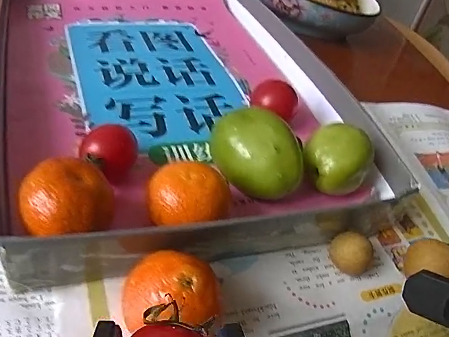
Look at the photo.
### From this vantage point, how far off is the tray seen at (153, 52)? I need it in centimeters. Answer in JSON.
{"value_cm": 30.9}

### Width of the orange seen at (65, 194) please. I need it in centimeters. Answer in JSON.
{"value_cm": 3.9}

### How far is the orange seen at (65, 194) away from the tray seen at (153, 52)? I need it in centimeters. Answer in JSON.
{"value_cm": 19.2}

